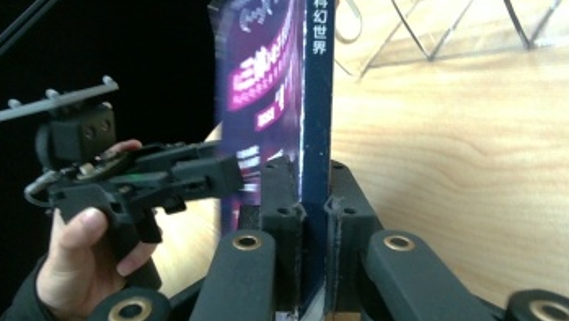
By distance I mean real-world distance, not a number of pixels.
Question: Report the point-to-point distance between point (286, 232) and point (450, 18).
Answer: 0.339 metres.

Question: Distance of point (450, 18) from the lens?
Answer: 0.341 metres.

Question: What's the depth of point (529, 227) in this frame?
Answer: 0.182 metres.

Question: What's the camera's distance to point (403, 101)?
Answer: 0.310 metres.

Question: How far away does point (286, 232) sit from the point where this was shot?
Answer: 0.080 metres.

